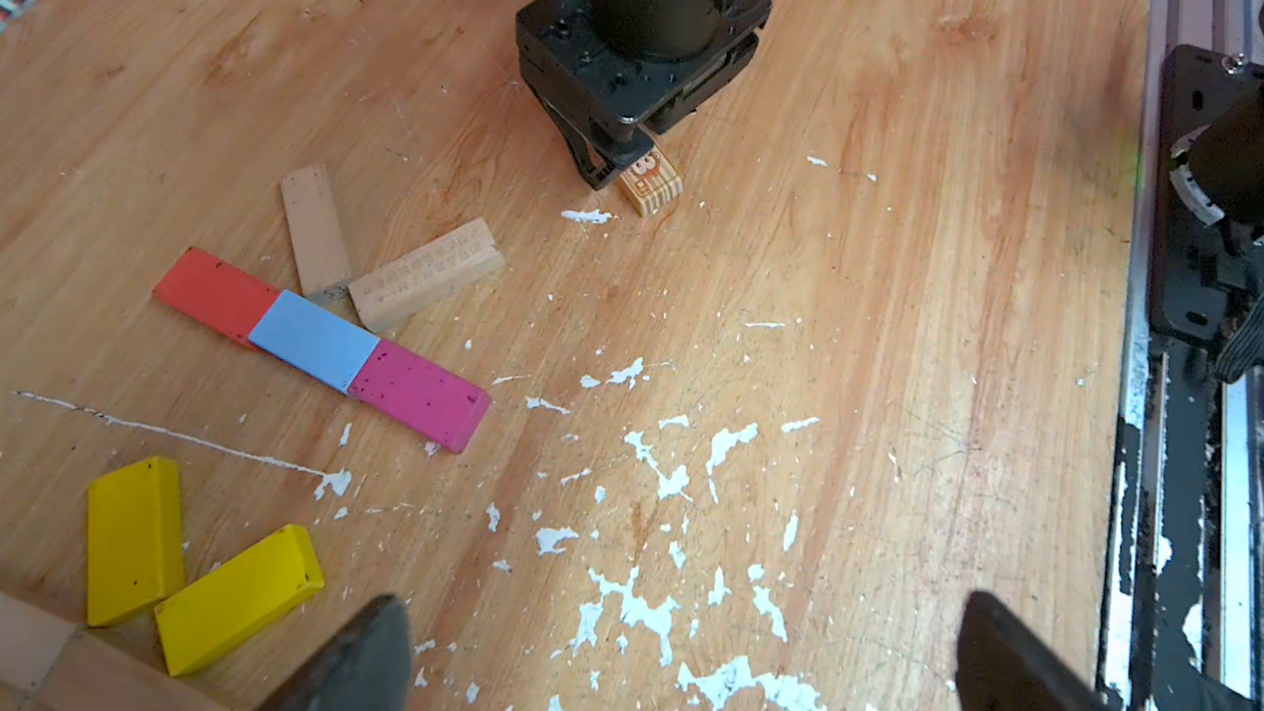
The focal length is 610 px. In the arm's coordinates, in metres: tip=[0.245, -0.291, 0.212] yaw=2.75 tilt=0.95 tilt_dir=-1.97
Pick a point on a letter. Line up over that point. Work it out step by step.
Letter: pixel (323, 348)
Going straight down, the gripper lands at: (684, 619)
Gap right in the image ~ -0.176 m
Gap up in the image ~ 0.111 m
Image right, in the arm's axes = (cos(yaw), sin(yaw)) = (cos(2.75), sin(2.75)) = (-0.924, 0.382)
Image up, in the arm's axes = (-sin(yaw), cos(yaw)) = (-0.382, -0.924)
Move = gap right * image right + gap up * image up = -0.176 * (-0.924, 0.382) + 0.111 * (-0.382, -0.924) = (0.120, -0.170) m
New position = tip + move = (0.245, -0.291) + (0.120, -0.170) = (0.365, -0.461) m
Distance to move = sqrt(0.120**2 + (-0.170)**2) = 0.208 m
Already lined up (within 0.02 m)? 0.208 >= 0.02, so no
